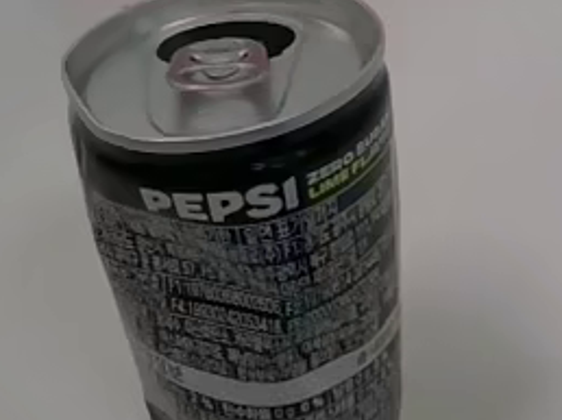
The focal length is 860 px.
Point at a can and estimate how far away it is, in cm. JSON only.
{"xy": [240, 196], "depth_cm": 12.3}
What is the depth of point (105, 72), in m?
0.14
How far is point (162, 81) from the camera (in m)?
0.14
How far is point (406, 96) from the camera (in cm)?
30.6
